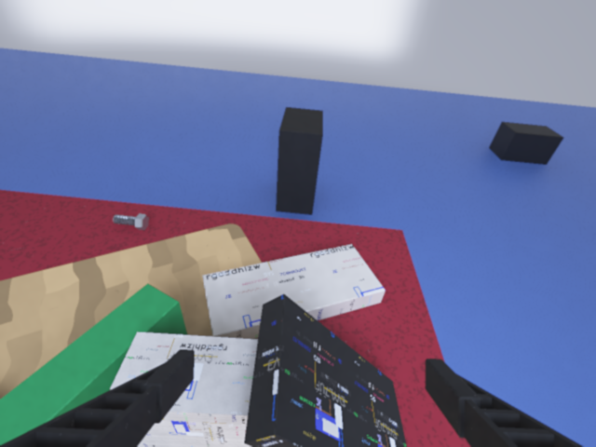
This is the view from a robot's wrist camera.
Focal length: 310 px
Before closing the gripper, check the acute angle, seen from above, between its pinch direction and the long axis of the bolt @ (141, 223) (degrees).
2
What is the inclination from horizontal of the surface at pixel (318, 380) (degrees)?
47
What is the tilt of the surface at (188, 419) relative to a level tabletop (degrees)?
90
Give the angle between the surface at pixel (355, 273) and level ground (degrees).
0
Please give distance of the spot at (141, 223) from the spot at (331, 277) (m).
0.255
